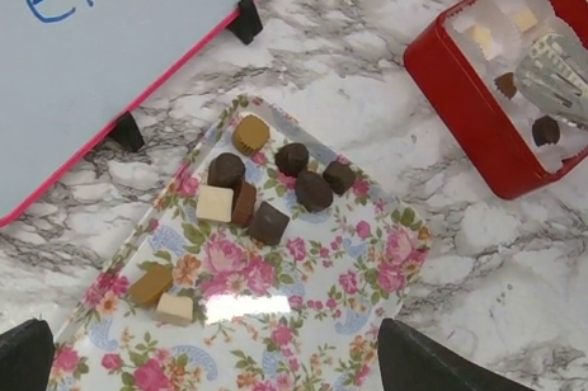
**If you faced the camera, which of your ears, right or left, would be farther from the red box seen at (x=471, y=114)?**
right

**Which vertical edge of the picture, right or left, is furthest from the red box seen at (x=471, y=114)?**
left

